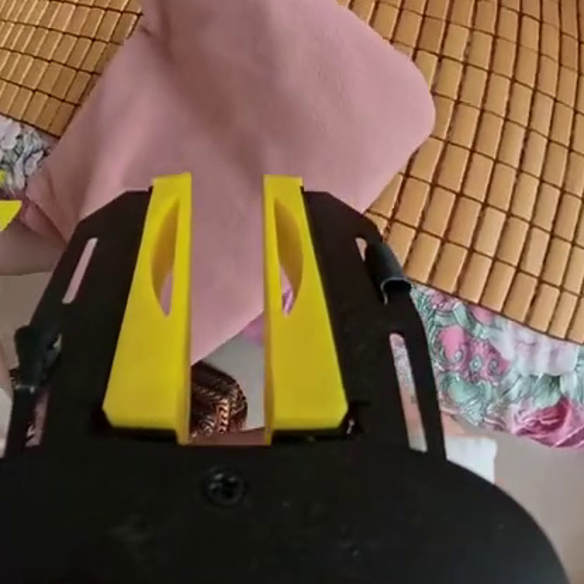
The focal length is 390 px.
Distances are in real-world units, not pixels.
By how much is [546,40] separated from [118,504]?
1.361ft

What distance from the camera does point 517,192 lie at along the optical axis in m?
0.286

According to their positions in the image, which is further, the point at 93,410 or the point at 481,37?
the point at 481,37

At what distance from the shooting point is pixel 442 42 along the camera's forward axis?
28.0 centimetres

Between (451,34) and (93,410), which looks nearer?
(93,410)

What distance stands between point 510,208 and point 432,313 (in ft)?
0.334

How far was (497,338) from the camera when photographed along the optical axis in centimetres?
30.3

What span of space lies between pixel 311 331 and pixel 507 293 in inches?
10.72

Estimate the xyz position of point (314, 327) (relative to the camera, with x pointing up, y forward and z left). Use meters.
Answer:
(-0.007, 0.080, -0.005)

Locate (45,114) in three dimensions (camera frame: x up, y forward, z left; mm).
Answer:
(168, 314, 249)

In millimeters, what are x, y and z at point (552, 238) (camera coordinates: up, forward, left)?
(30, 290, -216)

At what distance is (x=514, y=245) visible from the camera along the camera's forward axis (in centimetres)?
29.0

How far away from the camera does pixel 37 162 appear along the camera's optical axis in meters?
0.323

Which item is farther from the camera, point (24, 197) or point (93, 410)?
point (24, 197)

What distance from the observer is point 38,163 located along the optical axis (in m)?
0.323

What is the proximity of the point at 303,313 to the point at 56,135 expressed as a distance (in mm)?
360

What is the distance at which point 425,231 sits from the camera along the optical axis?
296 mm

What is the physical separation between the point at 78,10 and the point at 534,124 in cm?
46.8

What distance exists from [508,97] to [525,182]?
7.2 centimetres

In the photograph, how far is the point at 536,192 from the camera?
0.287m

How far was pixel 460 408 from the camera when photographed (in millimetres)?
328
